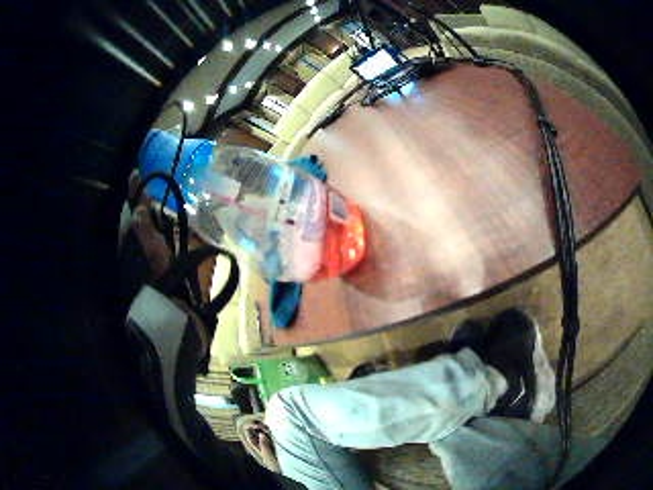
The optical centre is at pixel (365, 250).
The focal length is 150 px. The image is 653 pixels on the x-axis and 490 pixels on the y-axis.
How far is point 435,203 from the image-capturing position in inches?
4.31

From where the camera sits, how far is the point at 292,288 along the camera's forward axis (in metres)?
0.217

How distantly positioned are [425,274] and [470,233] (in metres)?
0.041

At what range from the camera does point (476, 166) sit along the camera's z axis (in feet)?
0.304

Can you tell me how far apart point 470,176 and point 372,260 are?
106 mm

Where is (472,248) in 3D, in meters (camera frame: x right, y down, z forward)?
(0.067, -0.001, 0.085)

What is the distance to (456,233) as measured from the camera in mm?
94

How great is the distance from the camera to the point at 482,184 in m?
0.087

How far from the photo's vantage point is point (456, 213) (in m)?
0.097

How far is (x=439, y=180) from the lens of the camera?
11.2 cm

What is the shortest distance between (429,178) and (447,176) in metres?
0.016

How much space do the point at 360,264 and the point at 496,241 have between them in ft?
0.365

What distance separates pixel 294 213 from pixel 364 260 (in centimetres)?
7.6

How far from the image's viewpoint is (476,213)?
87 mm

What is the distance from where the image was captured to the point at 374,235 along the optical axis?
141 mm

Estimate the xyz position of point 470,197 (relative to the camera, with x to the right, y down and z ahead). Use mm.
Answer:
(74, -38, 92)

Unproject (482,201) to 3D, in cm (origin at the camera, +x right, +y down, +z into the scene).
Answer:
(7.9, -3.3, 8.5)
